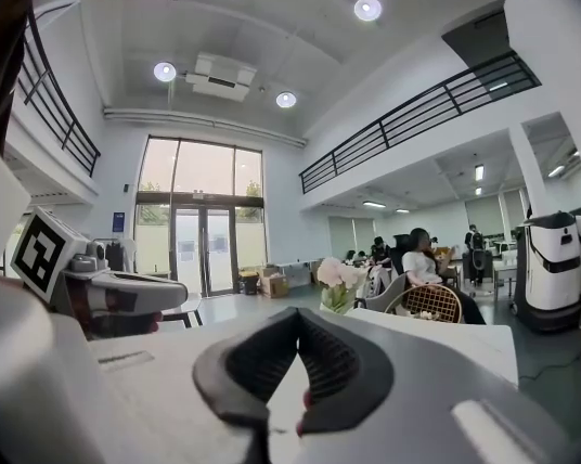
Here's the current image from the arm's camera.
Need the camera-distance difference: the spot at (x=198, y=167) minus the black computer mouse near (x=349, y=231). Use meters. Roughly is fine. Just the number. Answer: Not visible.
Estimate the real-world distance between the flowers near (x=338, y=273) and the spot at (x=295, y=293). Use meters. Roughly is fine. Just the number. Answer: 4.1
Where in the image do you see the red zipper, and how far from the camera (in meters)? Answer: Not visible.
